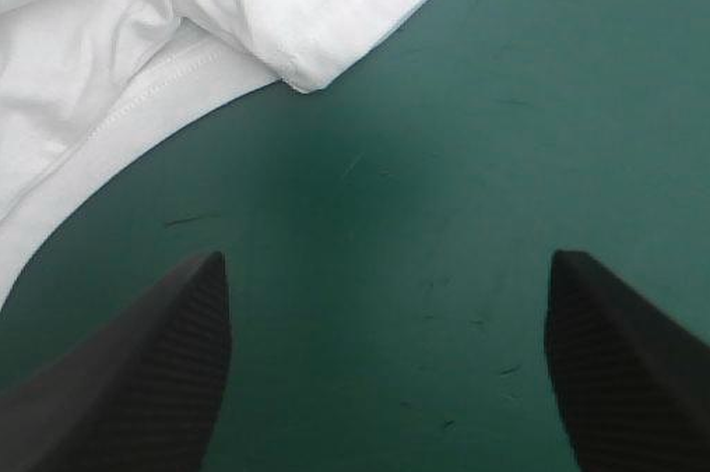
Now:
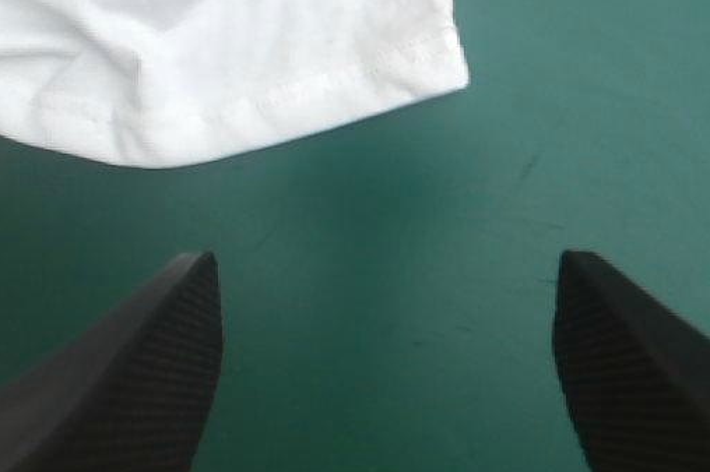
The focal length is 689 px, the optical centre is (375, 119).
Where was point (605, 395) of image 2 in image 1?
on the gripper
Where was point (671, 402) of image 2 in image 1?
on the gripper
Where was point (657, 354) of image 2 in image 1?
on the gripper
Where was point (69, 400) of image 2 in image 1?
on the gripper
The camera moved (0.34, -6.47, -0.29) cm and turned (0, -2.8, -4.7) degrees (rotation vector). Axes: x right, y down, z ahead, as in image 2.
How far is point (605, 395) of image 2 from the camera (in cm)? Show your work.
Same point in image 1: it moves with the camera, so can't triangulate
Depth ≈ 9.9 cm
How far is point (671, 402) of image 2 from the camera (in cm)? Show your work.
Same point in image 1: it moves with the camera, so can't triangulate
Depth ≈ 7.9 cm
